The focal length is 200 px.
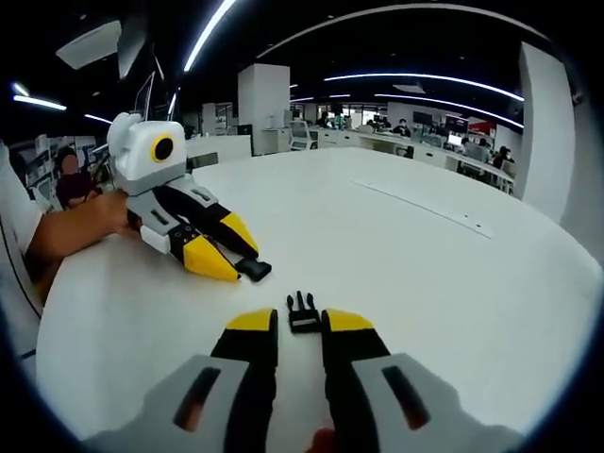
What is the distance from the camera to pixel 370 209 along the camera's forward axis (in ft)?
0.936

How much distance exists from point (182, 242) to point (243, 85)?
569.5 cm

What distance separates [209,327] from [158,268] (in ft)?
0.330

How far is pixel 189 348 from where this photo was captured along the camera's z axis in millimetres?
99

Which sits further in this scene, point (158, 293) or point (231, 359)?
point (158, 293)

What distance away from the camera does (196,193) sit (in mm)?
194

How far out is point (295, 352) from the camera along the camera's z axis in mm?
105

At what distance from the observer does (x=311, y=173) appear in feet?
1.521

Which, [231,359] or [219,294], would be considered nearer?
[231,359]

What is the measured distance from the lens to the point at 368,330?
84 mm

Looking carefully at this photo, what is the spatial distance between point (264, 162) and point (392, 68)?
504.8 cm

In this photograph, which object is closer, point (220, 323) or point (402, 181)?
point (220, 323)

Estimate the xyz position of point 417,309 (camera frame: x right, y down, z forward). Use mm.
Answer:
(90, 65, 127)

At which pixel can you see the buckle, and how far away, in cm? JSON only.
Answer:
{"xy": [302, 312], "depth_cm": 12.8}

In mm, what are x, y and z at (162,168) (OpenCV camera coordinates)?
(-142, -59, 163)

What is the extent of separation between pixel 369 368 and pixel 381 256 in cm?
14.4

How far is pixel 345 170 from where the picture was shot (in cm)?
49.7

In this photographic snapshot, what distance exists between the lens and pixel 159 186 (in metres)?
0.172
